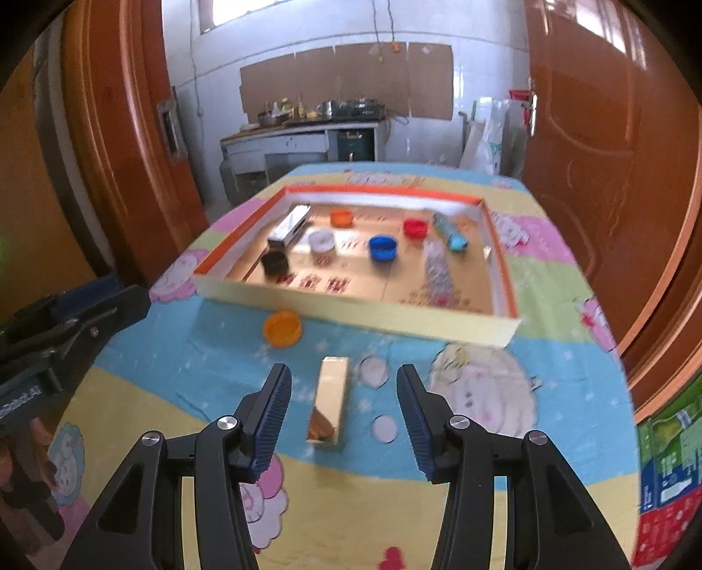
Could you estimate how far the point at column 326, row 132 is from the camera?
roughly 1.51 m
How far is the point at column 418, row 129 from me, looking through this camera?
roughly 1.72 m
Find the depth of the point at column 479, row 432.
roughly 0.07 m
